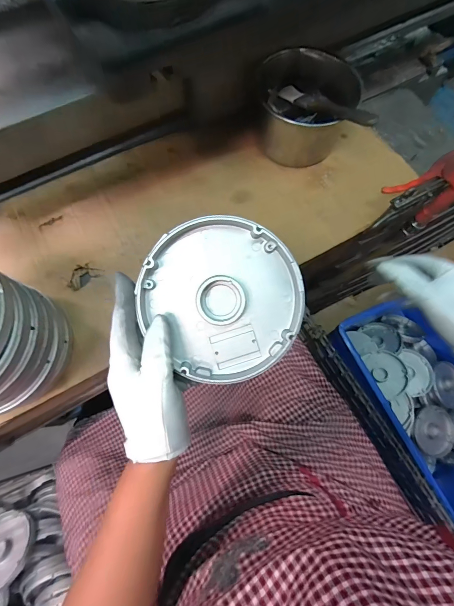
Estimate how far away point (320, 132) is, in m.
0.409
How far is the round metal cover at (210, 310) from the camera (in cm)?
27.0
